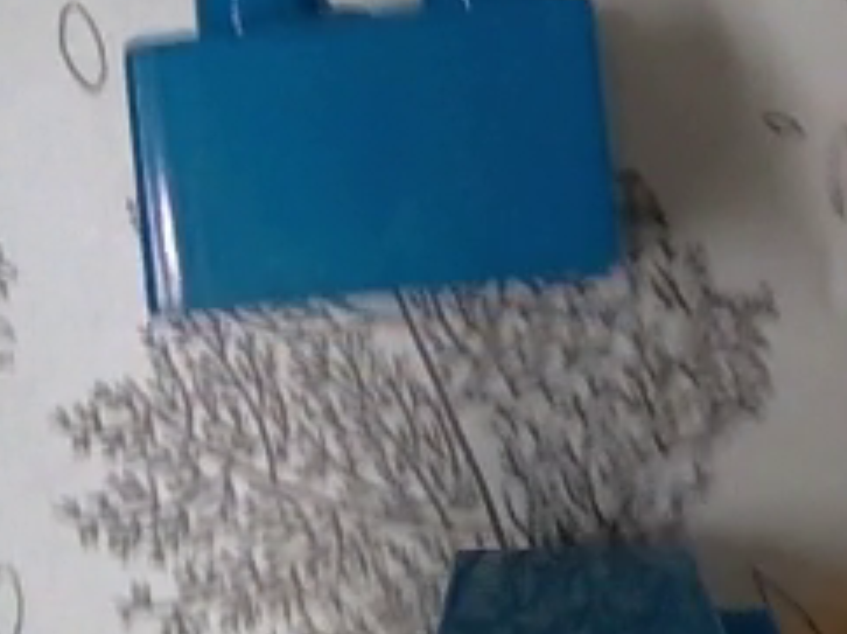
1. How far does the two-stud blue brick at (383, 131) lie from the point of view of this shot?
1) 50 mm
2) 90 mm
2) 90 mm
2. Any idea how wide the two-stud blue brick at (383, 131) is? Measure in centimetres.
1.9 cm
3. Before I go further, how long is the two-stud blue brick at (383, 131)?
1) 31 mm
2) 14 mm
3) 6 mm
1) 31 mm
